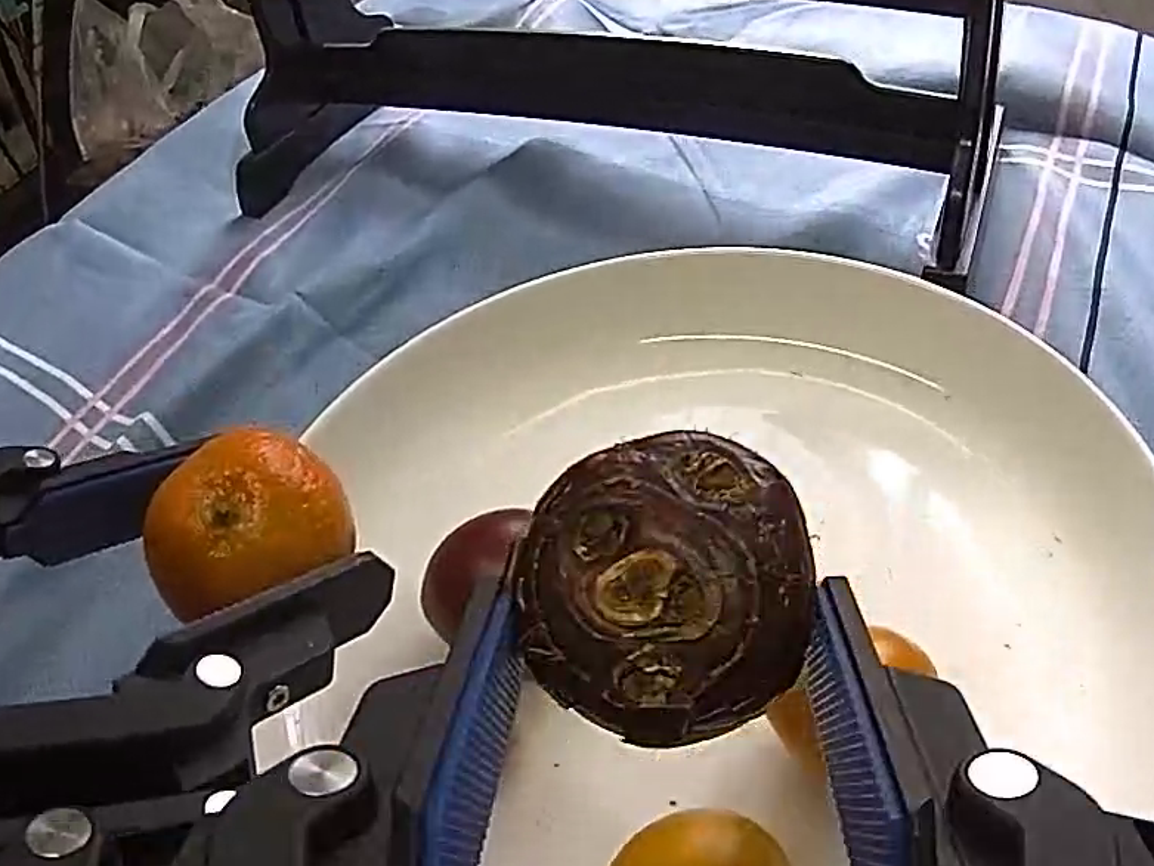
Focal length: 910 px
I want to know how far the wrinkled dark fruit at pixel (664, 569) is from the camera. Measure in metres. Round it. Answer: The depth is 0.11 m.
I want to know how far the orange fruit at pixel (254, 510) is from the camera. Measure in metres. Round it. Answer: The depth is 0.16 m.
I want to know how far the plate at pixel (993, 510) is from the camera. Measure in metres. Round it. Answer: The depth is 0.25 m.
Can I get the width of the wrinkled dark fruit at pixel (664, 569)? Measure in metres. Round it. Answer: Something like 0.04 m.
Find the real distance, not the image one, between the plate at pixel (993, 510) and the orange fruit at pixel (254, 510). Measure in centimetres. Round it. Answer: 19 cm
